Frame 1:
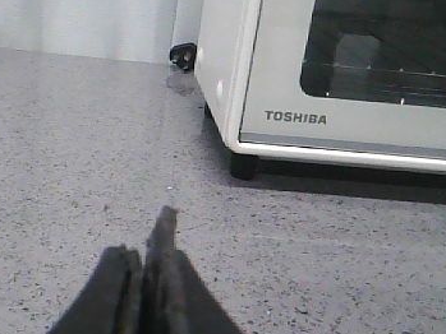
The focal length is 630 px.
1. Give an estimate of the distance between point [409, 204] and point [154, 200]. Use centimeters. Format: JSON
{"answer_cm": 17.7}
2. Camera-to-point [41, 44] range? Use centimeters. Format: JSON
{"answer_cm": 74.5}
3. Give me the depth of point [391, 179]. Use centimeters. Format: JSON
{"answer_cm": 47.1}
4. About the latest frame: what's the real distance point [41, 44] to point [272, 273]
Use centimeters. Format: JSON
{"answer_cm": 52.4}
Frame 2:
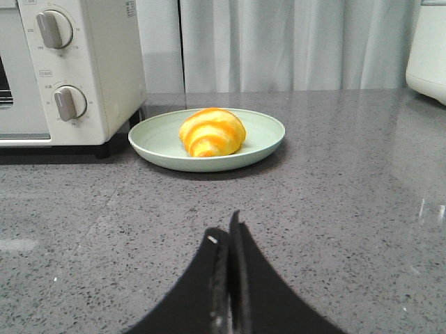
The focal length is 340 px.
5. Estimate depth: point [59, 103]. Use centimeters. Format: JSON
{"answer_cm": 35.8}
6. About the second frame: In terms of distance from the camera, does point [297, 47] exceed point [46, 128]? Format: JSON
{"answer": true}
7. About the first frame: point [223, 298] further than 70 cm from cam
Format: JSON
{"answer": false}
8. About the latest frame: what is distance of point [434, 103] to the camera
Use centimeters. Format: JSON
{"answer_cm": 62.0}
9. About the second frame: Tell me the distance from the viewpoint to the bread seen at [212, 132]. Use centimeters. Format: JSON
{"answer_cm": 39.2}
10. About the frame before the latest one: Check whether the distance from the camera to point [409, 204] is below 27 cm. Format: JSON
{"answer": false}
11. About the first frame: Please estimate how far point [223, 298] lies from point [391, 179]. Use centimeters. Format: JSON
{"answer_cm": 21.5}
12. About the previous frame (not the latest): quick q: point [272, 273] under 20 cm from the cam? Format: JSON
{"answer": false}
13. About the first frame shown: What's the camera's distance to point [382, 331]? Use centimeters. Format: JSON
{"answer_cm": 29.7}
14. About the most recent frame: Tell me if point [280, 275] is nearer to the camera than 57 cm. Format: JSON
{"answer": true}
